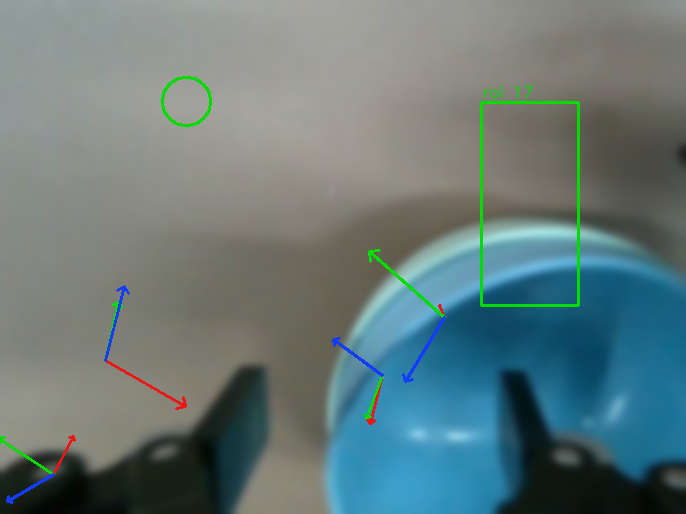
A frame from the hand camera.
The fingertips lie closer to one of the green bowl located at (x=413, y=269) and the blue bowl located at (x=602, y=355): the green bowl.
